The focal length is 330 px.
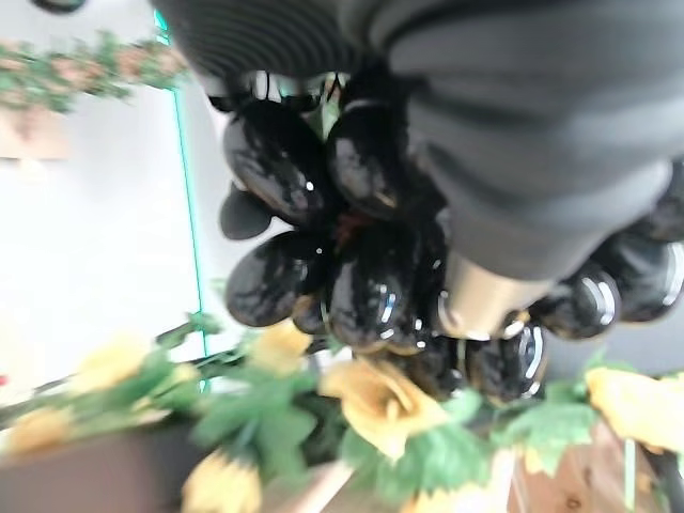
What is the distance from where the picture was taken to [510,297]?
66 mm

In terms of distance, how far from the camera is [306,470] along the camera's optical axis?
0.168 meters

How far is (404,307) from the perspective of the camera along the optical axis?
3.14 inches

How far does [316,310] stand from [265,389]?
0.357 feet

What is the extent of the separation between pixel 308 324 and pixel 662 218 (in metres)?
0.089

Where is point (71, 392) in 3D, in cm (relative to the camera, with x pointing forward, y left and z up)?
(16.8, 14.0, -5.9)

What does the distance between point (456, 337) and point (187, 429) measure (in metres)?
0.141

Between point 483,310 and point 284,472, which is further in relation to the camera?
point 284,472

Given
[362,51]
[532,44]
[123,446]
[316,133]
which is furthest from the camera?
[123,446]

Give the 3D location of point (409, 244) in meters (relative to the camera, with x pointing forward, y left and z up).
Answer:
(0.083, -0.015, 0.008)

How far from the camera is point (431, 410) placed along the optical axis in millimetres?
116

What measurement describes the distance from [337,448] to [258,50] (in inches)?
6.68

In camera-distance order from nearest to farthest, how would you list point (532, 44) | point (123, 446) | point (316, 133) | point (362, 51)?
point (532, 44), point (362, 51), point (316, 133), point (123, 446)

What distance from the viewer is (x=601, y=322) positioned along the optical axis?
81mm

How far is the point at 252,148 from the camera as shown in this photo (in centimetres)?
8.0

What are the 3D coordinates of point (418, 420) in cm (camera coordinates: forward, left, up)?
(11.9, -2.4, -5.2)

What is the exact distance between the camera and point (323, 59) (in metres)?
0.065

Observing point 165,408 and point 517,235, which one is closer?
point 517,235

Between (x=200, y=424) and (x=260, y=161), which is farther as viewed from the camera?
(x=200, y=424)

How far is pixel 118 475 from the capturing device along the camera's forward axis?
0.473ft

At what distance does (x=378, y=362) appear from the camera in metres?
0.114

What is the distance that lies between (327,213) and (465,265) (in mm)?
38

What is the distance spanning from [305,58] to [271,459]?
0.172 meters
